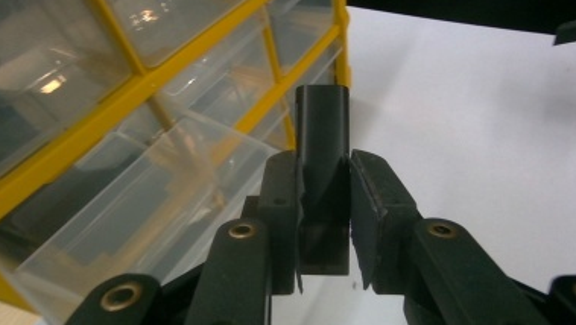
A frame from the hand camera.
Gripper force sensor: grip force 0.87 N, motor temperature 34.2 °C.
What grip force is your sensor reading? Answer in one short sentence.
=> The grip force reads 0.87 N.
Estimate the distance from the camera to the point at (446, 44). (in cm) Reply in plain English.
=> 52.6 centimeters or so.
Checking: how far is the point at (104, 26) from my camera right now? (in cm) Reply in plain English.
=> The depth is 17.8 centimeters.
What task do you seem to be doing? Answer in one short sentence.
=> I seem to be moving a gripped object near a set of storage drawers.
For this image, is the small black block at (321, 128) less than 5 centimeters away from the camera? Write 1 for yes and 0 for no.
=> 0
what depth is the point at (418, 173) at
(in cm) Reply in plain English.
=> It's 38.4 centimeters away.
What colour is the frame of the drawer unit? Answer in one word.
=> Yellow
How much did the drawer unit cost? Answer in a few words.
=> I can't tell from the photo.
